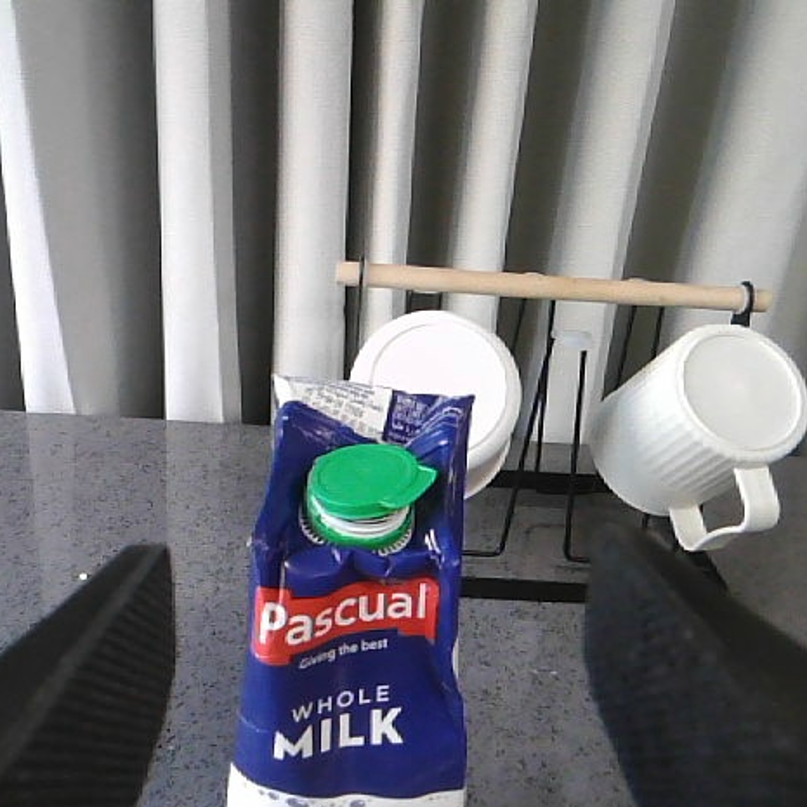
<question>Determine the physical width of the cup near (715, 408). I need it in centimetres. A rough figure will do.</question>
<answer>11</answer>
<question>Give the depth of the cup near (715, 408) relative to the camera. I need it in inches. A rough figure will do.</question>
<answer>17</answer>
